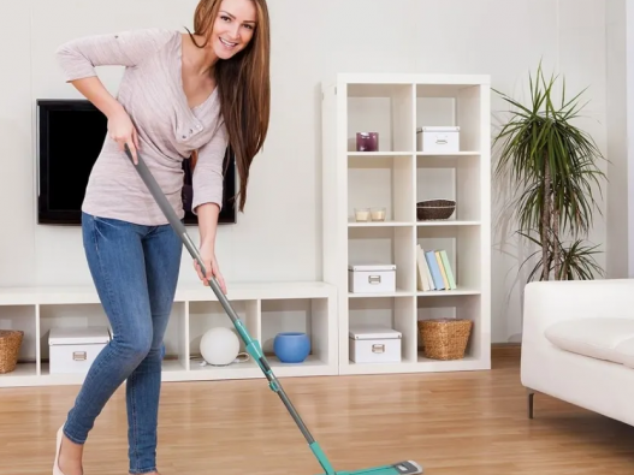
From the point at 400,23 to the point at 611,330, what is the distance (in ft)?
7.71

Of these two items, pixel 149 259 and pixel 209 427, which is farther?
pixel 209 427

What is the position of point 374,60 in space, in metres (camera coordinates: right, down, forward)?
(0.30, -0.91, 4.88)

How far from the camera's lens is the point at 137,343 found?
2330 millimetres

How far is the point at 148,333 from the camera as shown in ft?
7.73

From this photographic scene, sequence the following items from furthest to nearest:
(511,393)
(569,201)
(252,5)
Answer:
1. (569,201)
2. (511,393)
3. (252,5)

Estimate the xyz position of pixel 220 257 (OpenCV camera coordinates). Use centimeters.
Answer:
(-48, 10, 475)

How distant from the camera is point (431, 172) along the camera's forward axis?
16.2 feet

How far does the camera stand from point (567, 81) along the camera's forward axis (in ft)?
16.8

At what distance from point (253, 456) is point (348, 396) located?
104 cm

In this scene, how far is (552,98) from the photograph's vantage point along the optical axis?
16.7 ft

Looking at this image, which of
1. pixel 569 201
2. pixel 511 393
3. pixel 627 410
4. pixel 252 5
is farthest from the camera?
pixel 569 201

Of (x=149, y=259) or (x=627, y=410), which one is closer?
(x=149, y=259)

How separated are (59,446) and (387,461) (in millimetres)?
1001

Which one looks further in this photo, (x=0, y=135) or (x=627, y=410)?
(x=0, y=135)

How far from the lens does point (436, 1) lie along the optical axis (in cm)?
494

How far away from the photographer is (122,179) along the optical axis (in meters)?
2.37

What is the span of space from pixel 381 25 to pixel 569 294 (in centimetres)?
201

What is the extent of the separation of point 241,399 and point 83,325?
3.77ft

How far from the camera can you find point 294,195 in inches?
190

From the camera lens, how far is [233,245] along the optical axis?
15.6 feet

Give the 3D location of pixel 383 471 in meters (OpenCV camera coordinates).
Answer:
(0.19, 0.67, 2.73)

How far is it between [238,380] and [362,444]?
1.31m
